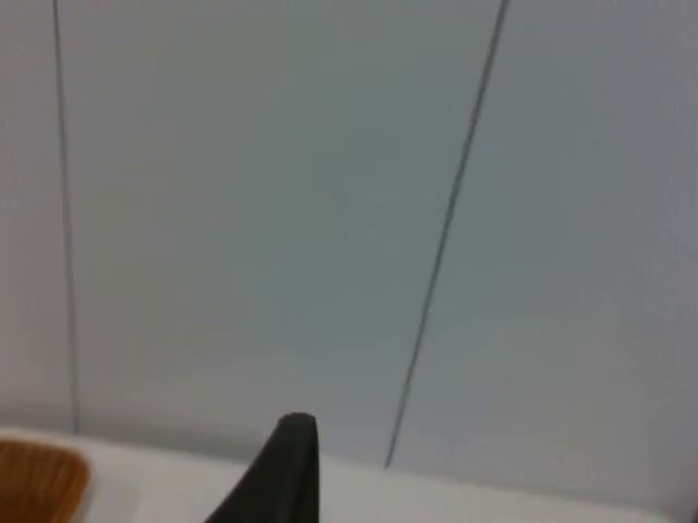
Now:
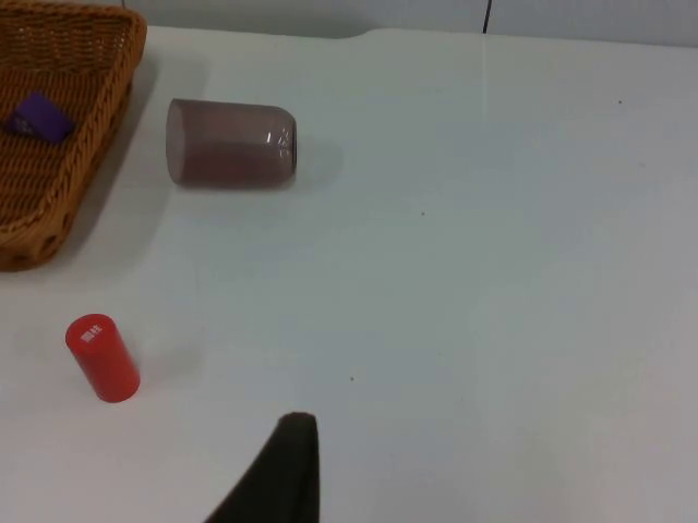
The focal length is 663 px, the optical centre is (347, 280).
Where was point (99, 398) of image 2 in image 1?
out of view
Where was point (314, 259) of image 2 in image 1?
out of view
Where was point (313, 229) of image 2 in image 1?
out of view
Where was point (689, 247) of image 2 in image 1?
out of view
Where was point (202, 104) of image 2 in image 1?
out of view
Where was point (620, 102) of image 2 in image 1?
out of view
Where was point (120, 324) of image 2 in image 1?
out of view
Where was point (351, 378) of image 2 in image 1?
out of view
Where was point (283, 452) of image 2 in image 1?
on the gripper
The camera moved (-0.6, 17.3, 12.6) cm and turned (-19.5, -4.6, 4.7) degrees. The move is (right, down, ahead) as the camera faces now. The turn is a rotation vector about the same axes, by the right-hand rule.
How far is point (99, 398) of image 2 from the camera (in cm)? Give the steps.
In image 1: out of view, so can't triangulate
Depth by eye ~ 42.6 cm
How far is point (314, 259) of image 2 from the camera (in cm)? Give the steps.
In image 1: out of view, so can't triangulate
Depth by eye ~ 50.9 cm
